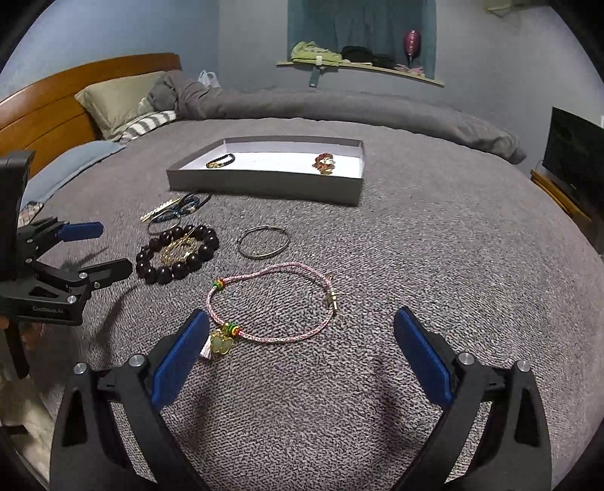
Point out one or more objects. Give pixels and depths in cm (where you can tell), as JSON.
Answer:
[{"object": "grey bed cover", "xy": [434, 264], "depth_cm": 17.9}, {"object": "pink cord bracelet", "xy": [272, 302]}]

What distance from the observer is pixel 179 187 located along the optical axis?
0.32 meters

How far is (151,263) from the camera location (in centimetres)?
19.7

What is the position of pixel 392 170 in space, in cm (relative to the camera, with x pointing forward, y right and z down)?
(37.5, 16.8, -13.9)

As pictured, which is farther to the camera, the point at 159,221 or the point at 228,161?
the point at 228,161

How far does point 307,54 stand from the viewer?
5.329 ft

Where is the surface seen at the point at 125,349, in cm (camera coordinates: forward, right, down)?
(12.3, -12.8, 7.5)

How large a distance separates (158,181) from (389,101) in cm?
79.4

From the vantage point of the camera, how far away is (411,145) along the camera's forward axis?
0.53 meters

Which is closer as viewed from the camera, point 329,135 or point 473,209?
point 473,209

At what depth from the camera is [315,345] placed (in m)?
0.14

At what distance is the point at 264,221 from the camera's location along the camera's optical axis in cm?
24.5

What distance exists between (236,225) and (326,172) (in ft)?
0.58

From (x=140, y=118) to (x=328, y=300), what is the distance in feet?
4.20

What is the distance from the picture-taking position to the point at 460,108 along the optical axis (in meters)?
1.55

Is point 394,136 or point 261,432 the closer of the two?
point 261,432

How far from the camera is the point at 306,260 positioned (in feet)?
0.63

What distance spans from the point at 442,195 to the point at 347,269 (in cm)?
23.7
